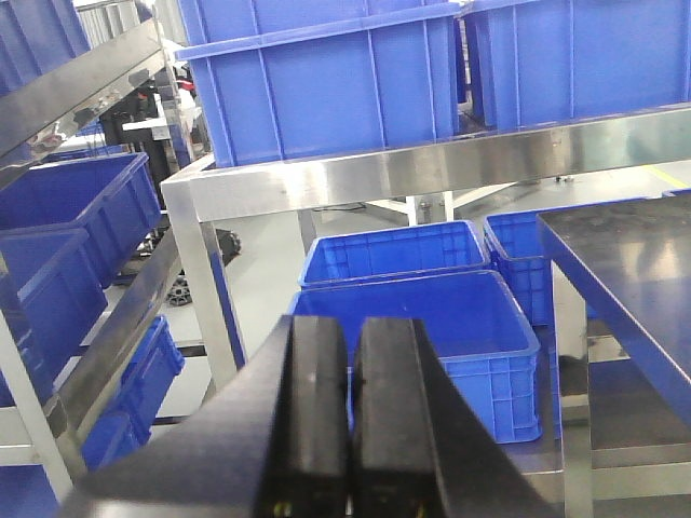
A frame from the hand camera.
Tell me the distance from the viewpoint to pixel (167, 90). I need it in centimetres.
127.5 cm, roughly.

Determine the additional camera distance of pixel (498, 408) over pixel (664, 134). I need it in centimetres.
Pixel (498, 408) sits 23.6 cm further back.

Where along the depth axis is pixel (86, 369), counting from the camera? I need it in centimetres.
I'd say 86.8 cm.

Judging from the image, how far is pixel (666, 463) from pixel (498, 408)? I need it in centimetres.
Roughly 24.2 cm in a straight line.

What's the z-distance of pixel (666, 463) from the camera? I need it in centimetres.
77.8 cm, roughly.

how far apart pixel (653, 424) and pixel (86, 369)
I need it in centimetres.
Close to 90.6 cm.

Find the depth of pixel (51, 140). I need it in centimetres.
About 87.0 cm.

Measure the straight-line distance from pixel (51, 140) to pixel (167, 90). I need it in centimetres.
Roughly 45.2 cm in a straight line.

